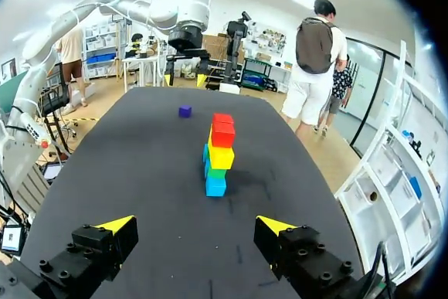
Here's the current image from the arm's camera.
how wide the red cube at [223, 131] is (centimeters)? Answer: From the image, the width of the red cube at [223, 131] is estimated at 3.4 cm.
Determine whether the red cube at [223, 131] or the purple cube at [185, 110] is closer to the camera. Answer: From the camera's viewpoint, the closer of the red cube at [223, 131] and the purple cube at [185, 110] is the red cube.
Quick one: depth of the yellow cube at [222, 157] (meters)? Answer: In this image, the depth of the yellow cube at [222, 157] is roughly 0.250 m.
